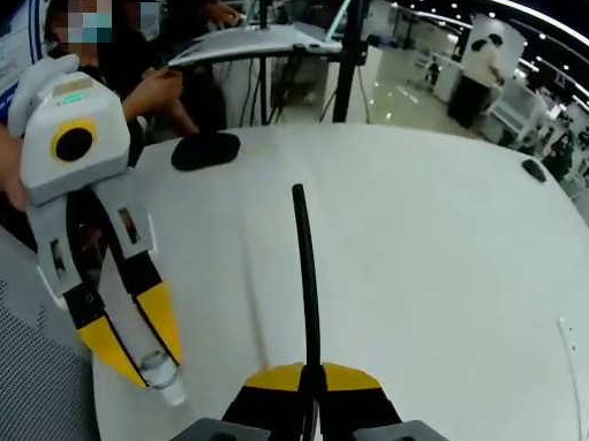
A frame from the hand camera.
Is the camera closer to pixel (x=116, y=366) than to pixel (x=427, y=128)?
Yes.

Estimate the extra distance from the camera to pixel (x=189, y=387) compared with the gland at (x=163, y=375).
Around 0.045 m deeper.

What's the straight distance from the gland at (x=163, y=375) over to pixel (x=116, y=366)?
Just about 0.028 m.

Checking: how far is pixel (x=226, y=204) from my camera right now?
Depth: 0.270 m.

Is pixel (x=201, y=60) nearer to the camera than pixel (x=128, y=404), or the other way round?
Should be pixel (x=128, y=404).

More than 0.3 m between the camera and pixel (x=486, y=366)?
No.

